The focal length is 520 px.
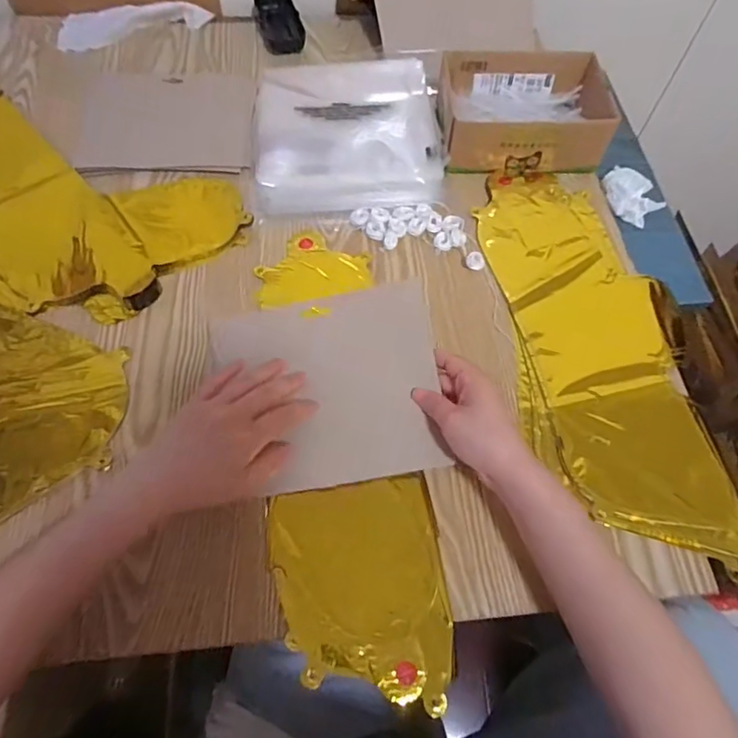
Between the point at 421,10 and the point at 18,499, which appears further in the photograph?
the point at 421,10

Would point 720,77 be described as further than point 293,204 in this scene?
Yes

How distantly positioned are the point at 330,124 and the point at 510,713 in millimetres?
658

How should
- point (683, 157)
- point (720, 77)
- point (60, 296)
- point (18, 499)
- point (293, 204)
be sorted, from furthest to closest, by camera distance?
point (683, 157)
point (720, 77)
point (293, 204)
point (60, 296)
point (18, 499)

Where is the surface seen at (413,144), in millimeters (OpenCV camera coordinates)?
(52, -265, 614)

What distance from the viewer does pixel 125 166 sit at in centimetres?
60.5

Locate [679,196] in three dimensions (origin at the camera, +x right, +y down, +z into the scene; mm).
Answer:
(848, -470, 1423)

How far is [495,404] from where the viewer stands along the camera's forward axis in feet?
1.31

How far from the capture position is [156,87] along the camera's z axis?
66.9cm

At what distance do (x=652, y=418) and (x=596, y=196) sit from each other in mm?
275

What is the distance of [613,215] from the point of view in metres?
0.60

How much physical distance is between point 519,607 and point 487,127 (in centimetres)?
47.9

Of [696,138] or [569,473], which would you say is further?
[696,138]

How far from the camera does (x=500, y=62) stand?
2.081 ft

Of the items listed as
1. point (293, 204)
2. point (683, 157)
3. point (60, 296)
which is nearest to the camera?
point (60, 296)

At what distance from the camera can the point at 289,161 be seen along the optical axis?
0.60 meters

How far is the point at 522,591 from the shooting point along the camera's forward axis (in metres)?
0.41

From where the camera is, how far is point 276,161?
1.964ft

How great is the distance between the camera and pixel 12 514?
1.399 ft

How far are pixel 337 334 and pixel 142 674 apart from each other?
1.04 metres

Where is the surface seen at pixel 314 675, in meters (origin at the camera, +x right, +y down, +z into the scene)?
(-0.039, 0.221, 0.377)

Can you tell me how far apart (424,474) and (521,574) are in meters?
0.11

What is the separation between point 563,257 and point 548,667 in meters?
0.41
